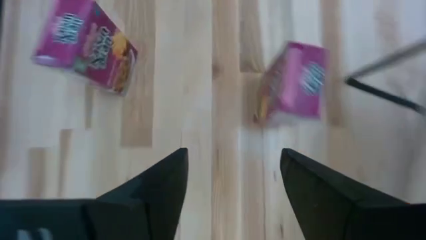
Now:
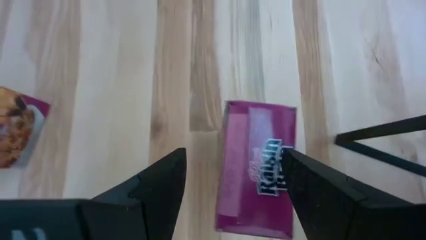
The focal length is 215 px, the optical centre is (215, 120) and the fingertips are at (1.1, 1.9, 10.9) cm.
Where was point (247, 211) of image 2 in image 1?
[297, 104]
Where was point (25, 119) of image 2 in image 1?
[128, 59]
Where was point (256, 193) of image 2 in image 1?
[304, 94]
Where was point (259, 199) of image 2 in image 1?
[305, 98]
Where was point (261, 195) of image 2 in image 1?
[306, 95]
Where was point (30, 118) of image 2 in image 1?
[130, 59]
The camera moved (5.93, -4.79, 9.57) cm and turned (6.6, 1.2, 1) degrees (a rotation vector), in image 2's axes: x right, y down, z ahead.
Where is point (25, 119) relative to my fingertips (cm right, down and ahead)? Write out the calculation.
Same point in image 1: (128, 59)
Lens distortion: small
With the camera's turn undone = (128, 59) rotated by (-6.6, -1.2, -1) degrees = (124, 86)
Disparity in x = 124 - 25 = 99 px
Pixels from centre = 124 - 215 = -91 px
Depth = (focal length * move right - pixels from centre * move ahead) / disparity = (215 * 5.93 - (-91) * 9.57) / 99 = (1274.95 - (-870.87)) / 99 = 2145.82 / 99 = 21.7 cm
Right of the camera ≈ -19.4 cm
Down from the camera ≈ -0.2 cm
Offset = (right, down, depth) - fingertips = (-19.4, -0.2, 21.7) - (1.1, 1.9, 10.9) = (-20.5, -2.1, 10.8) cm
Between the fingers? no
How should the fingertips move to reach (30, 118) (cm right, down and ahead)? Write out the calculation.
Same point in image 1: (130, 59)
Lens distortion: small
With the camera's turn undone = (130, 59) rotated by (-6.6, -1.2, -1) degrees = (126, 86)
Disparity in x = 126 - 30 = 96 px
Pixels from centre = 126 - 215 = -89 px
Depth = (focal length * move right - pixels from centre * move ahead) / disparity = (215 * 5.93 - (-89) * 9.57) / 96 = (1274.95 - (-851.73)) / 96 = 2126.68 / 96 = 22.2 cm
Right of the camera ≈ -19.4 cm
Down from the camera ≈ -0.3 cm
Offset = (right, down, depth) - fingertips = (-19.4, -0.3, 22.2) - (1.1, 1.9, 10.9) = (-20.5, -2.2, 11.3) cm
Between the fingers? no
